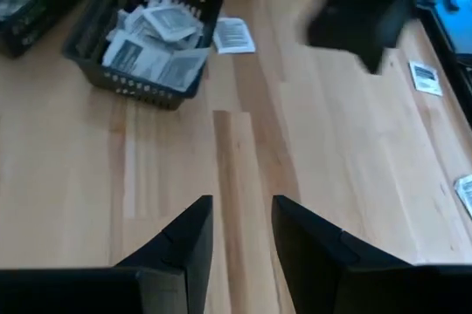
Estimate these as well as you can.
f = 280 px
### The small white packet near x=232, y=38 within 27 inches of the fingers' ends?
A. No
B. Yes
B. Yes

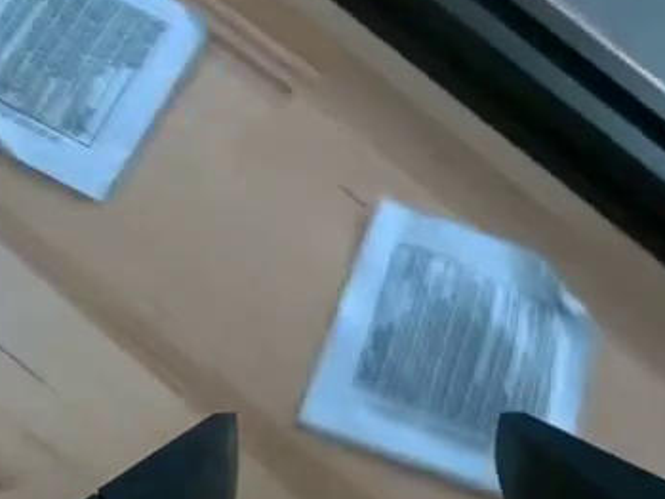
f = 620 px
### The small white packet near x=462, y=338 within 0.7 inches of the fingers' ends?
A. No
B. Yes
A. No

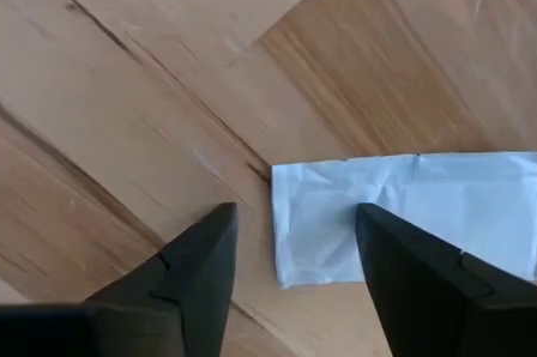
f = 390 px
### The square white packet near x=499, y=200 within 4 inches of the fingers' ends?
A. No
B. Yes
B. Yes

